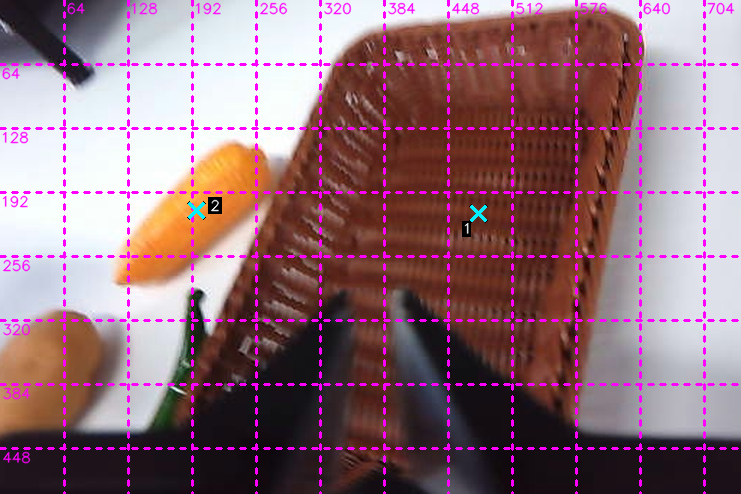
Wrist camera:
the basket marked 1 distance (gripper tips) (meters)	0.264
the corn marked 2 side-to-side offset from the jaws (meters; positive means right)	-0.120
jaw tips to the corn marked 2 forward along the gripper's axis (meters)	0.292
